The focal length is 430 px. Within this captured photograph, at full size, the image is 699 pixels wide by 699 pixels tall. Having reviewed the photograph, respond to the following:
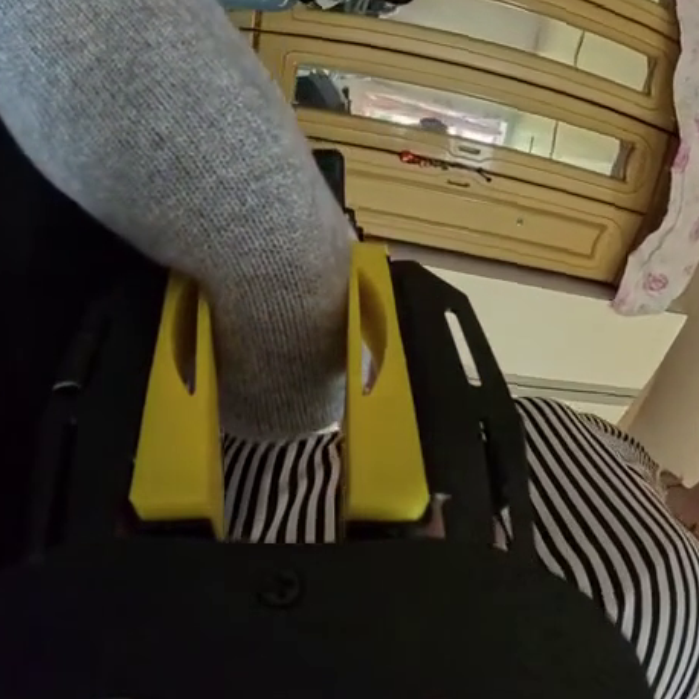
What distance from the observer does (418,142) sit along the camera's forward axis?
1.492m

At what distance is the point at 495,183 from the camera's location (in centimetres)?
159.6

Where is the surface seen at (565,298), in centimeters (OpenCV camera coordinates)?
(101.1, -19.9, 188.0)

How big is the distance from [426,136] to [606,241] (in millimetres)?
983

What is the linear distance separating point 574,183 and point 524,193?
9.10 inches

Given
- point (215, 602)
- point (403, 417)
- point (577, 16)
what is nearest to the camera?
point (215, 602)

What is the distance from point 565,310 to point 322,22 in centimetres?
163.4

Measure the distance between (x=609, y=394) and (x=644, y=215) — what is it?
1.071 m

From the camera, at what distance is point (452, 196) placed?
164.0cm

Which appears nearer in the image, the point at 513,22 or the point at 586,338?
the point at 513,22

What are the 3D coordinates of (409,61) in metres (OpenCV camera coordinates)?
(0.254, -1.014, 1.314)

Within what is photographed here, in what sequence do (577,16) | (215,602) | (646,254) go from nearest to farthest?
(215,602) → (577,16) → (646,254)

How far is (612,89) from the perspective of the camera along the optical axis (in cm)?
133.5

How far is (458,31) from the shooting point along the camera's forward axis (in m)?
1.247

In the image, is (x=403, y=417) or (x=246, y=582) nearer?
(x=246, y=582)

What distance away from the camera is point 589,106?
138.8cm

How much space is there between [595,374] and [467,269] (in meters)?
1.050

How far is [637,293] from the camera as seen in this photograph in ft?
5.902

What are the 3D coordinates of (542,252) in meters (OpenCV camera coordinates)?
(0.870, -0.394, 1.793)

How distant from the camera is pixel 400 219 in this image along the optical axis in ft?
5.618

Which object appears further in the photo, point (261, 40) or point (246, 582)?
point (261, 40)

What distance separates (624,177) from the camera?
1.560m

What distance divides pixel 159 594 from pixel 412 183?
5.664ft
